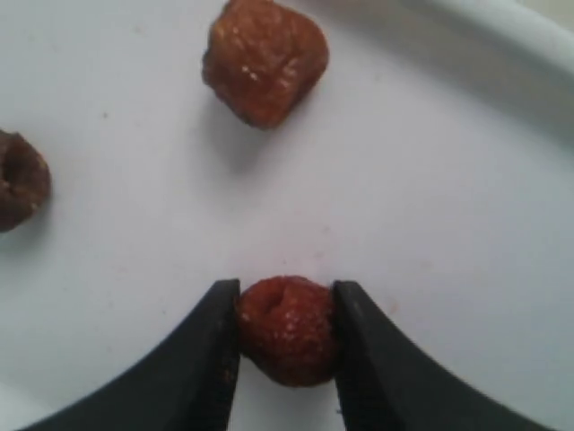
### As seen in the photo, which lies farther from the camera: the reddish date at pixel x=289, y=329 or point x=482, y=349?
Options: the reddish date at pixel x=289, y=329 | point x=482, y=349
point x=482, y=349

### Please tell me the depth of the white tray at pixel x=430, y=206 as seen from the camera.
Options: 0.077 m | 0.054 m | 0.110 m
0.110 m

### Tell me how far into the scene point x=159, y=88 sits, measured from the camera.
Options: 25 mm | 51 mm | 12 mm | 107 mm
107 mm

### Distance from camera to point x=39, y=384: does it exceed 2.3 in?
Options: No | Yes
Yes

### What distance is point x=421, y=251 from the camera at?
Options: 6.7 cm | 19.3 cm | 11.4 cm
11.4 cm

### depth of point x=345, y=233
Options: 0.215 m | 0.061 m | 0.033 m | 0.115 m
0.115 m

